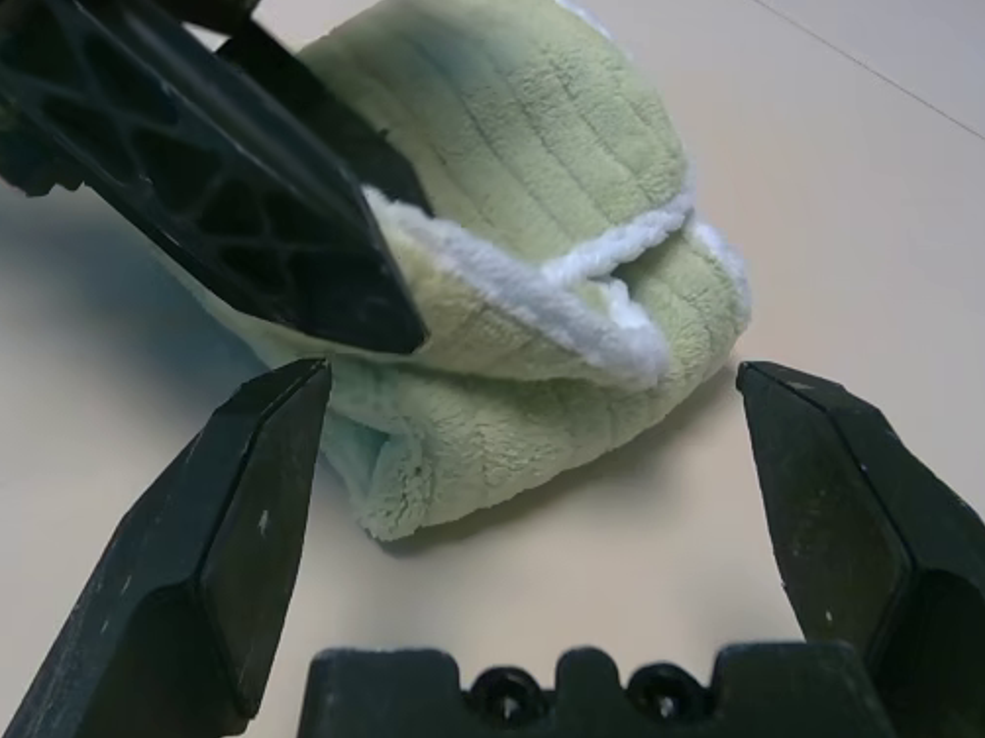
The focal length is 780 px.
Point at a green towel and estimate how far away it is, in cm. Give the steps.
Location: (607, 301)
Endpoints: (317, 42), (609, 449)
Size in pixels = sqrt((609 - 317)^2 + (449 - 42)^2) = 501 px
Real size: about 12.1 cm
Depth = focal length * real size / size in pixels = 780 * 12.1 / 501 = 18.8 cm
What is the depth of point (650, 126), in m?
0.190
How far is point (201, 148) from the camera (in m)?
0.127
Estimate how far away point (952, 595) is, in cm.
7.6
